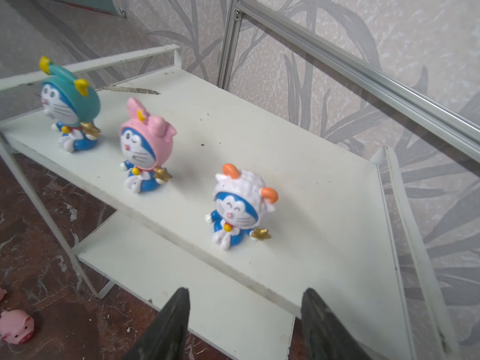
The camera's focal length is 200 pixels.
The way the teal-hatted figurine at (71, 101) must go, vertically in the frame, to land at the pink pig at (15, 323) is down.
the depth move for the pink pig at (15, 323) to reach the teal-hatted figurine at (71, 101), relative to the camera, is closer
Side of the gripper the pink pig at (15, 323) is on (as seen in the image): left
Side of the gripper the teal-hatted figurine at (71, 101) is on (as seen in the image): left
